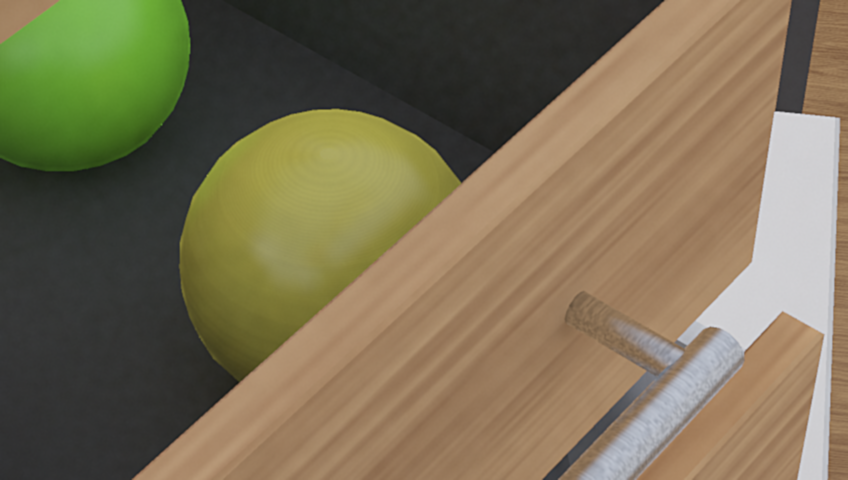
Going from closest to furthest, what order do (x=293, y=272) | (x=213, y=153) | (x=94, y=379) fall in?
(x=293, y=272) < (x=94, y=379) < (x=213, y=153)

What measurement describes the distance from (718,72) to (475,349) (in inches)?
3.29

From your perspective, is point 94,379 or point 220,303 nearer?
point 220,303

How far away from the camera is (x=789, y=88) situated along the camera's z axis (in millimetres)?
1386

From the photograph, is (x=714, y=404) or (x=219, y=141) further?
(x=219, y=141)

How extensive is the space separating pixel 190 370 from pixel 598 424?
5.35 inches

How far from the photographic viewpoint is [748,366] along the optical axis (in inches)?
23.00

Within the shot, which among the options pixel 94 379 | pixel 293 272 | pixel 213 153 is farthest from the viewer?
pixel 213 153

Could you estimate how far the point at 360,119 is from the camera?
53.6cm

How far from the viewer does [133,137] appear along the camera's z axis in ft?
1.943

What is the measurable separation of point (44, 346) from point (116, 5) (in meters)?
0.081

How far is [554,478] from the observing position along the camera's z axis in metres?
0.650

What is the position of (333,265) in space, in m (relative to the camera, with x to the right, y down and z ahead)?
(-0.019, 0.005, 0.514)

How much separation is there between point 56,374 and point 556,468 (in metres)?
0.144

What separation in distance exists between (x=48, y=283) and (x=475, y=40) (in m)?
0.117

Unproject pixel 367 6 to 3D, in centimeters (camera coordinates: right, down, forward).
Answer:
(-1.4, -5.8, 61.7)

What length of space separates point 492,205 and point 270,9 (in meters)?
0.191

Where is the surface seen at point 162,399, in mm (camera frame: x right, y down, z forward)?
(-59, 36, 563)

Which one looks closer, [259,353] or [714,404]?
[259,353]

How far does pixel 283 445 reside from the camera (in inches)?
17.24

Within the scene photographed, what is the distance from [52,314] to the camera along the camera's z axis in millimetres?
581

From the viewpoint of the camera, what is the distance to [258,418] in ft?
1.421

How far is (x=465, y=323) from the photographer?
47.6 centimetres
